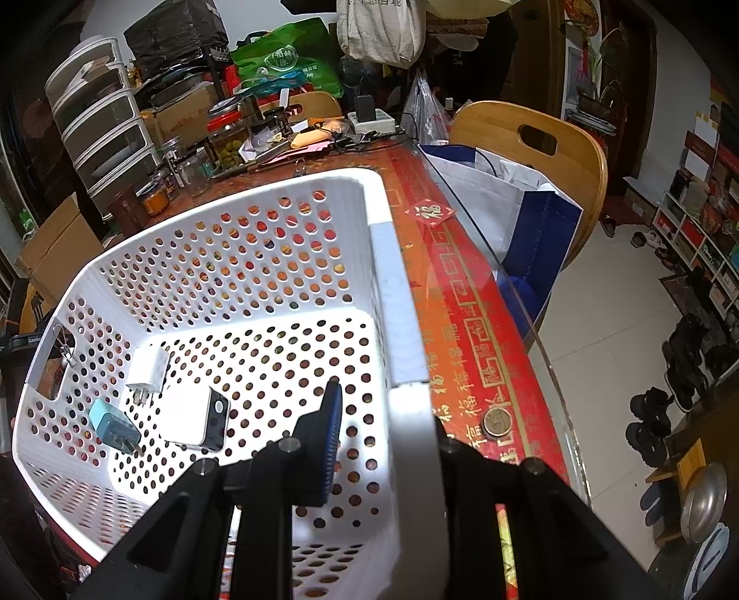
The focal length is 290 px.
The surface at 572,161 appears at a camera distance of 0.34 m.
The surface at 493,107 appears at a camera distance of 0.45 m.
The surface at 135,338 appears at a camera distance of 0.24 m.
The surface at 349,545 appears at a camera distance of 0.13 m.
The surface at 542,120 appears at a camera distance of 0.37 m.
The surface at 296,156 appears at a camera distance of 0.52 m.
